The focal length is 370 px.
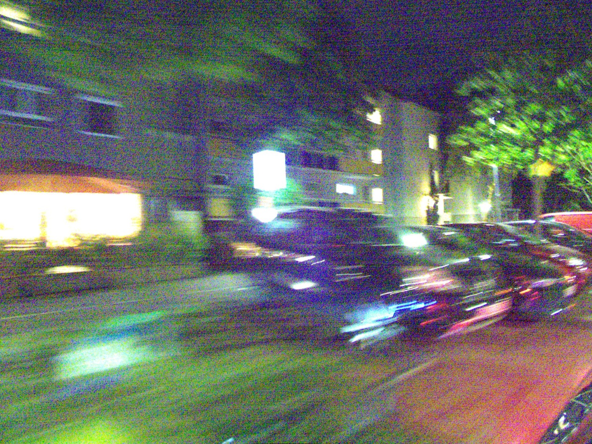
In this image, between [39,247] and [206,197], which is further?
[206,197]

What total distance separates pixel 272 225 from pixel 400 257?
105 inches

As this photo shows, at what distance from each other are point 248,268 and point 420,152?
2366 cm

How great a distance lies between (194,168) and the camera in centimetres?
1557

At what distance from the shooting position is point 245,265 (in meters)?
6.66

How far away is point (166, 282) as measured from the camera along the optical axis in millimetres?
9004

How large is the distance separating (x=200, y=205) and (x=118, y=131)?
4121 mm

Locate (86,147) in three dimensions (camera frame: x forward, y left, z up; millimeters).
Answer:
(12636, 7332, 2515)

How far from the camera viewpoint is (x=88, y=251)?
809 centimetres

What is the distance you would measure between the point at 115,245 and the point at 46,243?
1376 millimetres

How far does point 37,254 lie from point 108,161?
6.14 m

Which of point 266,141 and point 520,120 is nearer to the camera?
point 520,120

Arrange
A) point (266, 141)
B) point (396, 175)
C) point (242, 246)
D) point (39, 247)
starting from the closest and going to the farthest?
point (242, 246)
point (39, 247)
point (266, 141)
point (396, 175)

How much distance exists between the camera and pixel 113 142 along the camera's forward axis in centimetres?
1325

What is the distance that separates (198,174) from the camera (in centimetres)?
1558

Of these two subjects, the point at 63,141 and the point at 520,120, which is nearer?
the point at 520,120

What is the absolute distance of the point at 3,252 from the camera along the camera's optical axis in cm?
739

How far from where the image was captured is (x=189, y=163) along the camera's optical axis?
50.5 feet

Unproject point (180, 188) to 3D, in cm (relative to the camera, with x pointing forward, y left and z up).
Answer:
(1504, 478, 131)

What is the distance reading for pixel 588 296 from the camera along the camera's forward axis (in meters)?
7.39

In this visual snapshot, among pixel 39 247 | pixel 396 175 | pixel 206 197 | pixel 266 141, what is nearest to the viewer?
pixel 39 247

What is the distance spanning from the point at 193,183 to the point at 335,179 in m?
11.5

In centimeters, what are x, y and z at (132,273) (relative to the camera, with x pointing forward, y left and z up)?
(889, 399, -122)
